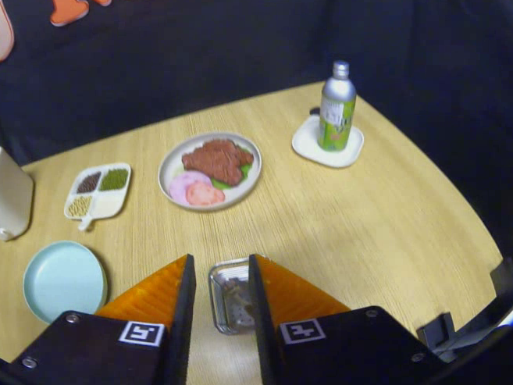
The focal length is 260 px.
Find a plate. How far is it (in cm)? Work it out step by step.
Location: (173, 186)
Endpoints: (158, 172), (260, 172)
Span in the image = 260 - 158 = 102 px
Actual span ≈ 20.5 cm
Distance from the camera = focal length * actual span / span in the image = 260 * 20.5 / 102 = 52.3 cm
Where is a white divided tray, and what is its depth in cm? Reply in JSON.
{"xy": [105, 199], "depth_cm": 49.6}
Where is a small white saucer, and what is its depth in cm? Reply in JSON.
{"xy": [305, 137], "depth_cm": 52.7}
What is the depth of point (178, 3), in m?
0.545
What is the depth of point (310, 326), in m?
0.064
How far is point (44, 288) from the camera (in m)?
0.336
